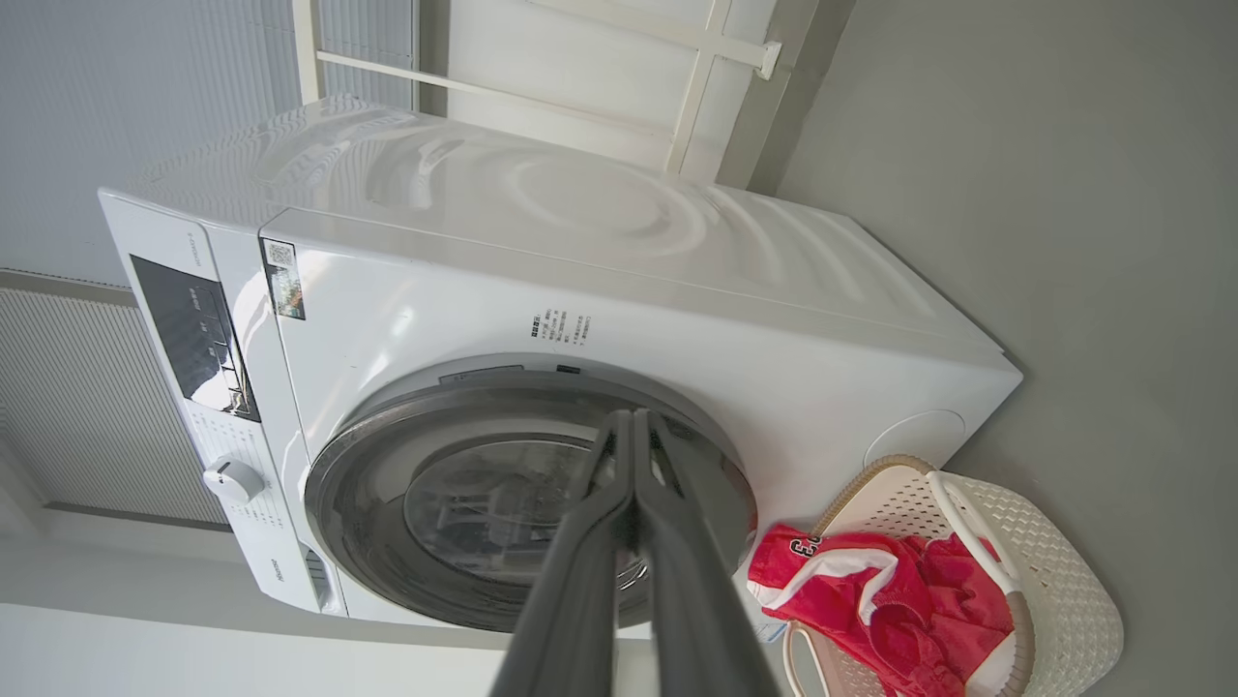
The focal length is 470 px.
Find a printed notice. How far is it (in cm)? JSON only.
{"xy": [561, 327], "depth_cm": 41.8}
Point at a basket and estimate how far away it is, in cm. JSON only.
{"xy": [904, 500], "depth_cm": 53.3}
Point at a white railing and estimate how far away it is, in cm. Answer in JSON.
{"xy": [698, 37], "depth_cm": 109.5}
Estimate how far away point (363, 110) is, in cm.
65.3
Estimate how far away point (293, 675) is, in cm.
167.5
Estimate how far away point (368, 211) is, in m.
0.422
